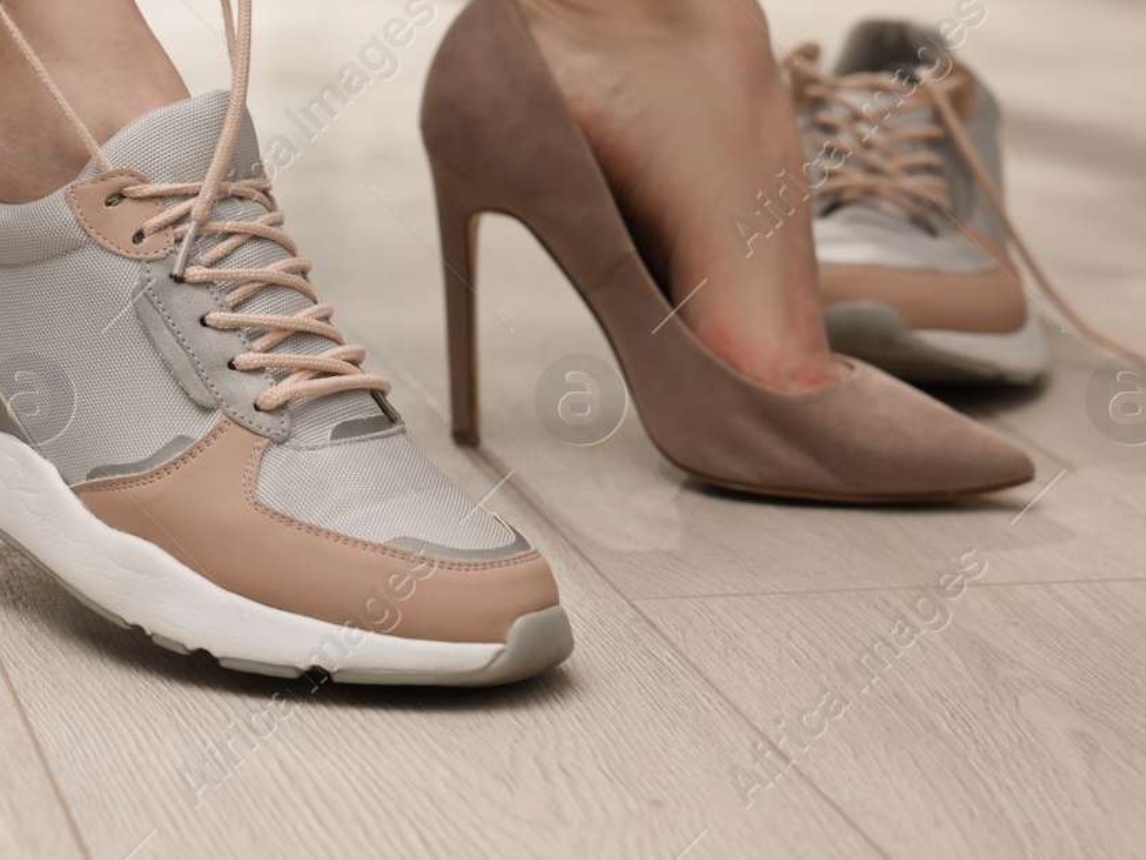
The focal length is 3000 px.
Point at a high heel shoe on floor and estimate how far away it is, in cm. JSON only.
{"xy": [650, 345], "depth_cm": 103.0}
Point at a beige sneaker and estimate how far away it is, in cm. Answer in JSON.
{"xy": [172, 407], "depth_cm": 89.1}
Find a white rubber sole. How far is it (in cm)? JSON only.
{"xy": [99, 550], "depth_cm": 88.3}
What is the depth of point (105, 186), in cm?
90.4
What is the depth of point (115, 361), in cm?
90.0
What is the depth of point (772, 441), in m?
1.003
